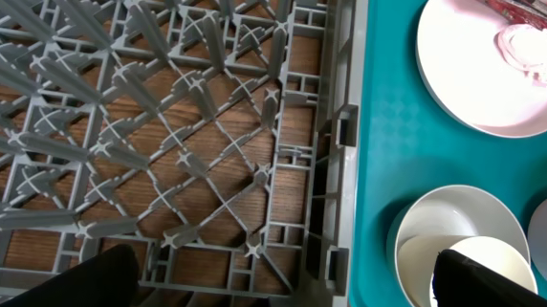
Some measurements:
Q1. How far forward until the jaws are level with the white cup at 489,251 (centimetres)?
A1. 9.1 cm.

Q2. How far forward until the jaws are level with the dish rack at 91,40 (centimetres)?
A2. 21.1 cm.

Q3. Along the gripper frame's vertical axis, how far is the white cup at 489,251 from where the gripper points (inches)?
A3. 3.3 in down.

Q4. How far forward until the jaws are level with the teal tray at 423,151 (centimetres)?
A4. 21.5 cm.

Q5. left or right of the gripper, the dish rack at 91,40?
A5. Left.

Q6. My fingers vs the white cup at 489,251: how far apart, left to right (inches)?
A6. 5.5 in right.

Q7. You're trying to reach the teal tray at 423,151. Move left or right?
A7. Right.

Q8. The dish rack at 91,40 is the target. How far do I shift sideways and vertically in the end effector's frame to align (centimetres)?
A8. 16.9 cm left; 4.2 cm up.

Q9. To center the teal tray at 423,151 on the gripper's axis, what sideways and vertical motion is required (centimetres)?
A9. 14.0 cm right; 6.7 cm down.

